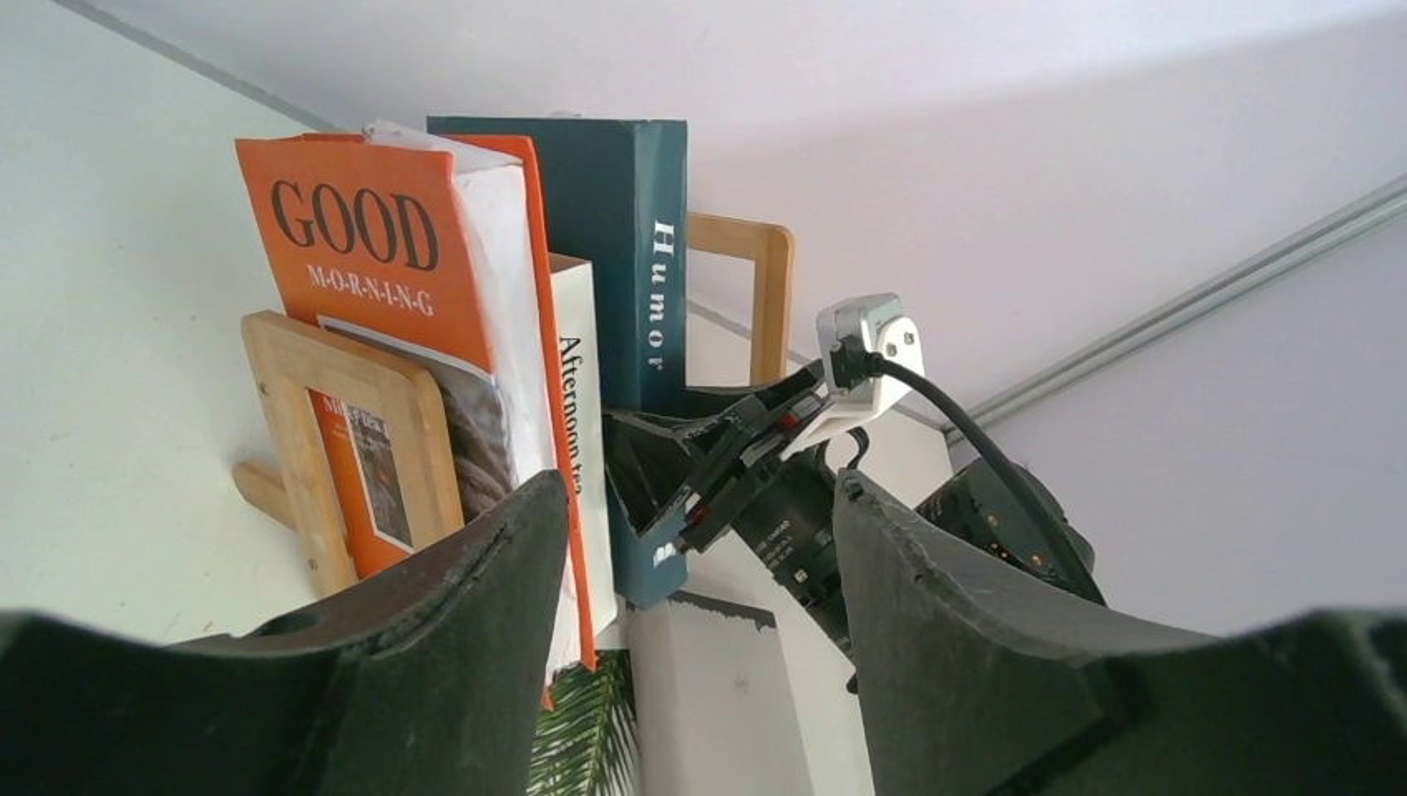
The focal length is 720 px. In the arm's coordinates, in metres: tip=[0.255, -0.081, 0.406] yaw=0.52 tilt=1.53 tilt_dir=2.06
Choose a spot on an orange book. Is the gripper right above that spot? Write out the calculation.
Orange book: at (397, 211)
Going straight down, the gripper lands at: (282, 765)
Error right in the image ≈ -0.065 m (measured in the arm's xy plane; from this camera angle, the point appears right of the landing spot)
Error up in the image ≈ 0.155 m
Image right, in the arm's axes = (cos(yaw), sin(yaw)) = (cos(0.52), sin(0.52)) = (0.868, 0.497)
Image up, in the arm's axes = (-sin(yaw), cos(yaw)) = (-0.497, 0.868)
Move = error right · image right + error up · image up = -0.065 · (0.868, 0.497) + 0.155 · (-0.497, 0.868) = (-0.133, 0.102) m
Goal = tip + move = (0.255, -0.081) + (-0.133, 0.102) = (0.122, 0.021) m
Length of the move = √((-0.133)² + 0.102²) = 0.168 m
Lined up (within 0.02 m)? 0.168 ≥ 0.02, so no
